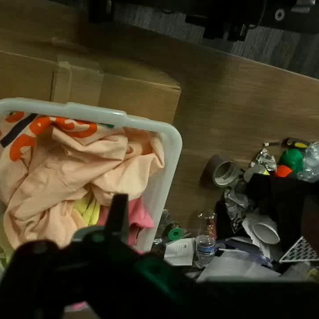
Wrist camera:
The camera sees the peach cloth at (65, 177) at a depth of 465 millimeters.
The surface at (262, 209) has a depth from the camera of 976 millimeters.
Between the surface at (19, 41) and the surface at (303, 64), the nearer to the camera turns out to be the surface at (19, 41).
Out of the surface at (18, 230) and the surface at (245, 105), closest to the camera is the surface at (18, 230).
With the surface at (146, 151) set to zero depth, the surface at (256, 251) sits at 578 millimeters.
